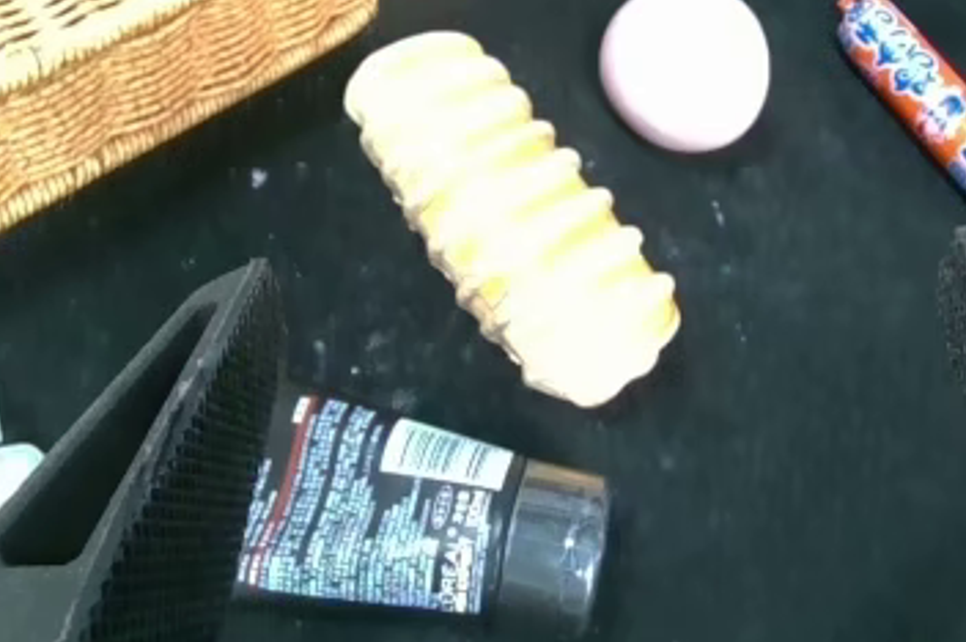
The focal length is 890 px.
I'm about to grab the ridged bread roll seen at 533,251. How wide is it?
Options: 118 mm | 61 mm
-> 61 mm
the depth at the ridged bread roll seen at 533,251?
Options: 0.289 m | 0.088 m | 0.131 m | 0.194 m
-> 0.289 m
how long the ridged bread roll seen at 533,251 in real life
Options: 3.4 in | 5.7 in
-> 5.7 in
